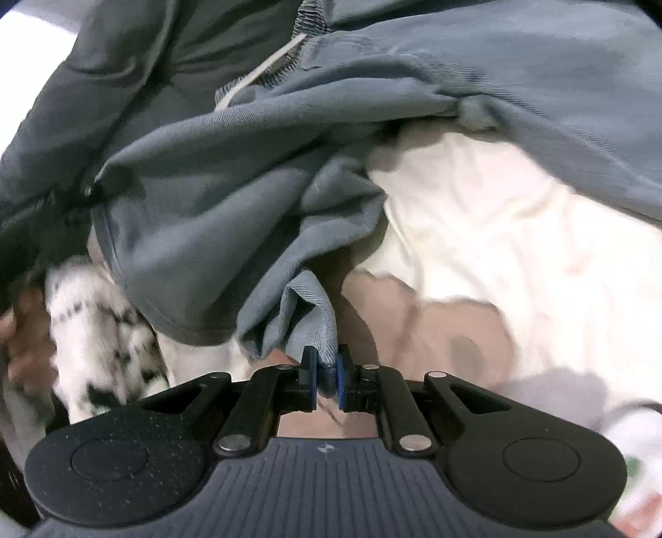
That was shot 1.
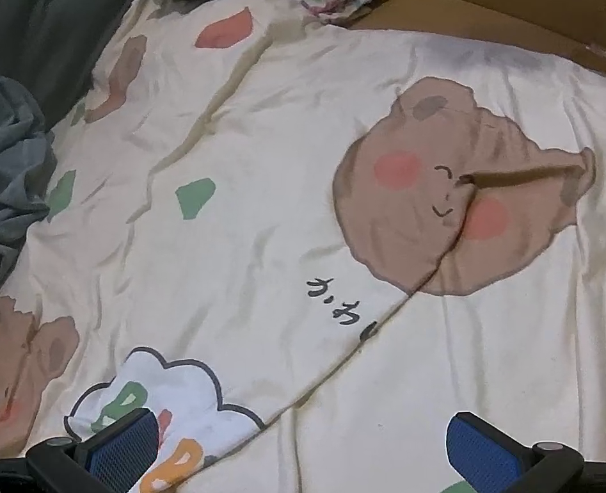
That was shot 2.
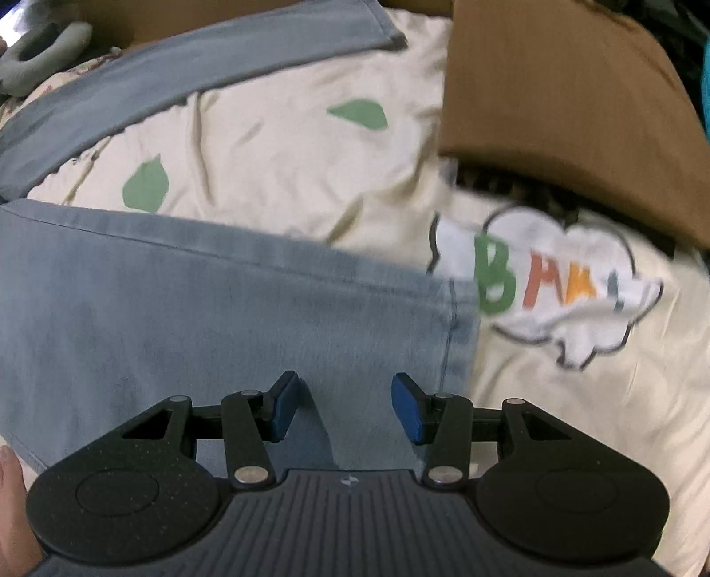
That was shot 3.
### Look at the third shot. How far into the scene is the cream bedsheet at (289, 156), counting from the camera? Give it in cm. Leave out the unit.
23.0

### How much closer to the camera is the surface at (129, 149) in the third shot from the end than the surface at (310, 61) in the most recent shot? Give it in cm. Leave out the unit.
13.7

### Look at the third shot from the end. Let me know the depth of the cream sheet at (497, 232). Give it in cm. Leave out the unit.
15.3

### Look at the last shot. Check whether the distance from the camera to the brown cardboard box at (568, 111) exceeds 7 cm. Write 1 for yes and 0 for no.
1

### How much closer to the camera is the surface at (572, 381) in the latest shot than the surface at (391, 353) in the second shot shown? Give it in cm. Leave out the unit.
12.4

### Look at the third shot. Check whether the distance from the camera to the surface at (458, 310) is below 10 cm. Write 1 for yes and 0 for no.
0

